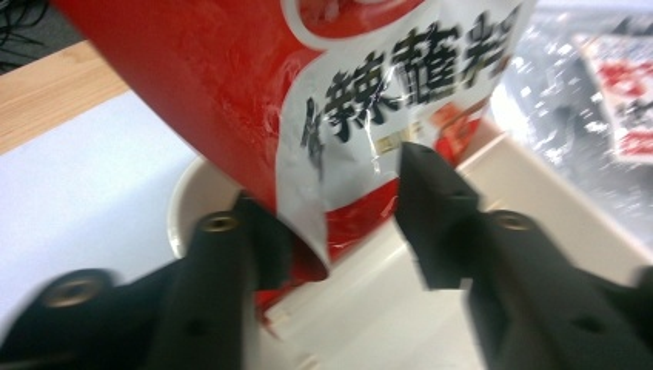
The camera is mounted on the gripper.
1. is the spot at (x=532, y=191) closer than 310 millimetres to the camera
yes
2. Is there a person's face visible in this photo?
No, there is no face in view.
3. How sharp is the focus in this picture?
Rather soft and blurry
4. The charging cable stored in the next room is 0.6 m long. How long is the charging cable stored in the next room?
0.6 m long
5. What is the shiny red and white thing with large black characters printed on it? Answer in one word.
Packet
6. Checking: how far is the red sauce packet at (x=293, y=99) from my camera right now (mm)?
79 millimetres
